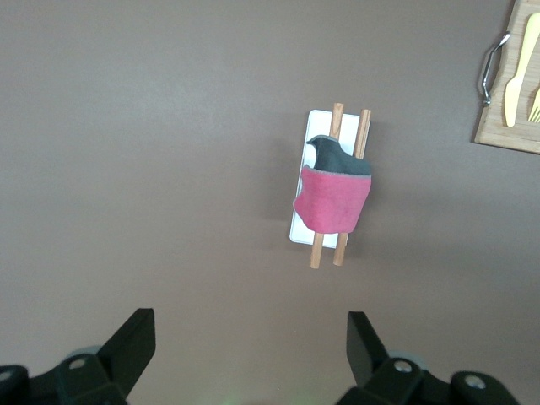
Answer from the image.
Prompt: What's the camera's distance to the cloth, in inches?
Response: ~18.3 inches

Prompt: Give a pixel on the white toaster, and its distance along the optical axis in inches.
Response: No white toaster in view

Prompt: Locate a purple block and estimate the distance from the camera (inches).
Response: Not found

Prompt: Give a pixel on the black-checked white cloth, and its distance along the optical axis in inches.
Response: Not in this picture

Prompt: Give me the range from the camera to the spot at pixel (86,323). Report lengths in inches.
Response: ~26.6 inches

